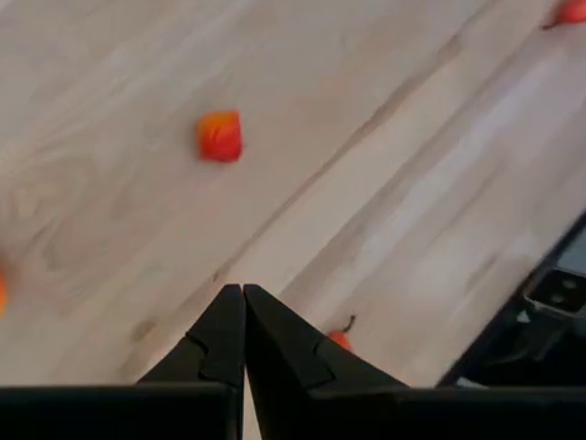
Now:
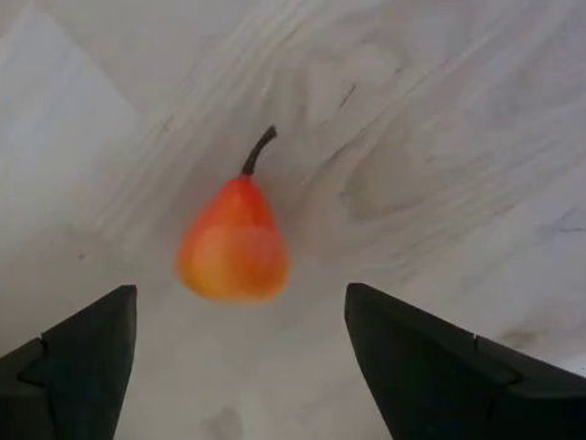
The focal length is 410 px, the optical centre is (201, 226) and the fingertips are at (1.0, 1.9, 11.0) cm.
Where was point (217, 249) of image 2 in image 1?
out of view
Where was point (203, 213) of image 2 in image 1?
out of view
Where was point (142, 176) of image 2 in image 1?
out of view
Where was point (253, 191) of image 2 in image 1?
out of view
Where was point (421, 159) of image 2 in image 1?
[82, 236]
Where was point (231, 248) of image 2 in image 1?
out of view
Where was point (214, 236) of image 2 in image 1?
out of view
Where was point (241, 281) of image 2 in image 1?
out of view
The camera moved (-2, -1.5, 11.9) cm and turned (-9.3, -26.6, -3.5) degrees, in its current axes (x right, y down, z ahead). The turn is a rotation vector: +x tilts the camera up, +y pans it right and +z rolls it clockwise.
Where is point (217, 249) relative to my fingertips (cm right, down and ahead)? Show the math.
Same point in image 1: out of view, so can't triangulate
Depth ≈ 10.8 cm
Right of the camera = (x − centre x) × depth / focal length = (217 − 201) × 10.8 / 410 = 0.4 cm
Down from the camera = (y − centre y) × depth / focal length = (249 − 226) × 10.8 / 410 = 0.6 cm
From the fingertips = (right, down, depth) − fingertips = (0.4, 0.6, 10.8) − (1.0, 1.9, 11.0) = (-0.6, -1.3, -0.2) cm
Between the fingers? maybe
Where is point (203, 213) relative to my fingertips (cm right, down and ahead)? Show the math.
Same point in image 1: out of view, so can't triangulate
Depth ≈ 11.7 cm
Right of the camera = (x − centre x) × depth / focal length = (203 − 201) × 11.7 / 410 = 0.1 cm
Down from the camera = (y − centre y) × depth / focal length = (213 − 226) × 11.7 / 410 = -0.4 cm
From the fingertips = (right, down, depth) − fingertips = (0.1, -0.4, 11.7) − (1.0, 1.9, 11.0) = (-0.9, -2.3, 0.7) cm
Between the fingers? no
